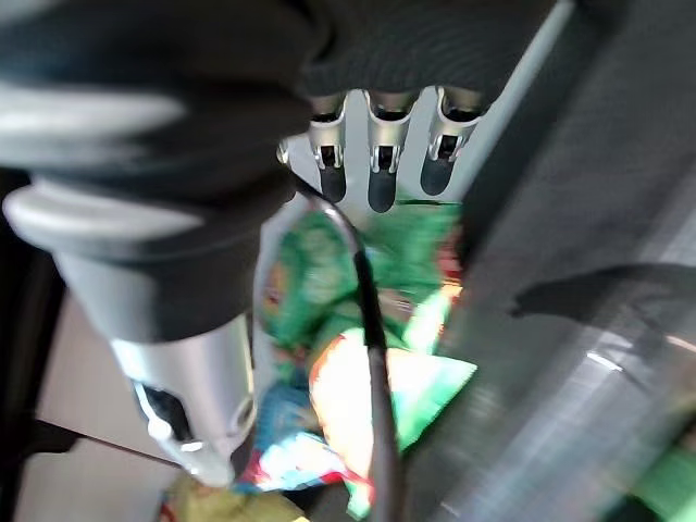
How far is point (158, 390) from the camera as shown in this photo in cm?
7.2

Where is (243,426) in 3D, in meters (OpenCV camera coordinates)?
(-0.022, 0.037, 0.086)

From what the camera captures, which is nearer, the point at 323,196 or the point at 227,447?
the point at 227,447

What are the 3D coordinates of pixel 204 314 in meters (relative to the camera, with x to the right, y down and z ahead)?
(-0.024, 0.007, 0.065)

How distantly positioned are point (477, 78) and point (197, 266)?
0.071 meters

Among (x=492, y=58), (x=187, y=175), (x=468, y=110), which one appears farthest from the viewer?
(x=468, y=110)

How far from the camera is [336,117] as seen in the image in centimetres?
13.9

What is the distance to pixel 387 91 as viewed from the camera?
7.6cm

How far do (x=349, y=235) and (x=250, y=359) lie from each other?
73 mm

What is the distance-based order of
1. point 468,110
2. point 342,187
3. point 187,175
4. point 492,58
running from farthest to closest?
point 342,187 > point 468,110 > point 492,58 > point 187,175

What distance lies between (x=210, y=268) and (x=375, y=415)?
0.182 ft

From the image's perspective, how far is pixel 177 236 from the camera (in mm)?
51

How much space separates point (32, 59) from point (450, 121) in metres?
0.121

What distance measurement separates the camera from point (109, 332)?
0.210ft

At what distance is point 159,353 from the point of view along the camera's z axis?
0.218 feet

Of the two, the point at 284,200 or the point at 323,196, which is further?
the point at 323,196

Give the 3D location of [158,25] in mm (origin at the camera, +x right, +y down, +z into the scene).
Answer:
(-19, -27, 37)

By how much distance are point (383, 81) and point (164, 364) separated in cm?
7.3

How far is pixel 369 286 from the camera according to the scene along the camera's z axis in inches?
4.61

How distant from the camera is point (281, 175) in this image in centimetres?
6.2

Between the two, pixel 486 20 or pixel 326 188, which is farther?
pixel 326 188

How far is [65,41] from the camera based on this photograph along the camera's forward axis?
37 mm

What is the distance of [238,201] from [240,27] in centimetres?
2.3
